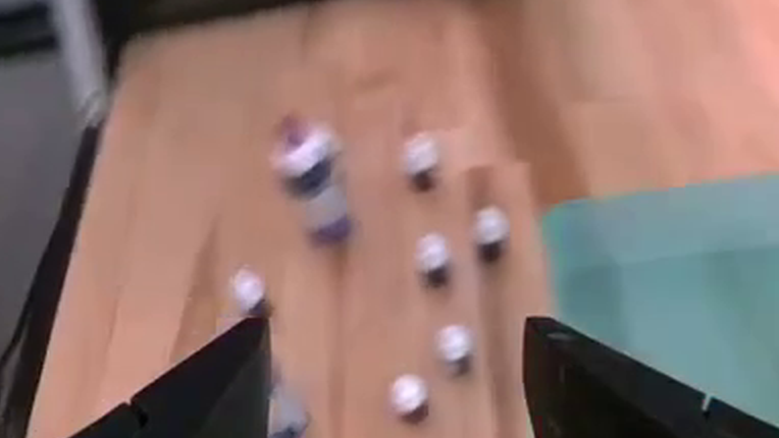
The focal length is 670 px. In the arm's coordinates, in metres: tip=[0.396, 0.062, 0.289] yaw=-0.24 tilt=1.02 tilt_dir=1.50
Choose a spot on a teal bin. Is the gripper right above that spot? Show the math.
Teal bin: pixel (775, 286)
Going straight down, the gripper lands: below the image
Offset right in the image: about 0.178 m
Offset up in the image: about 0.157 m
Image right, in the arm's axes = (cos(yaw), sin(yaw)) = (cos(-0.24), sin(-0.24)) = (0.971, -0.238)
Image up, in the arm's axes = (-sin(yaw), cos(yaw)) = (0.238, 0.971)
Move = offset right * image right + offset up * image up = 0.178 * (0.971, -0.238) + 0.157 * (0.238, 0.971) = (0.210, 0.110) m
Goal = tip + move = (0.396, 0.062) + (0.210, 0.110) = (0.606, 0.172) m
Length of the move = sqrt(0.210^2 + 0.110^2) = 0.237 m
Lined up (within 0.02 m)? 0.237 >= 0.02, so no
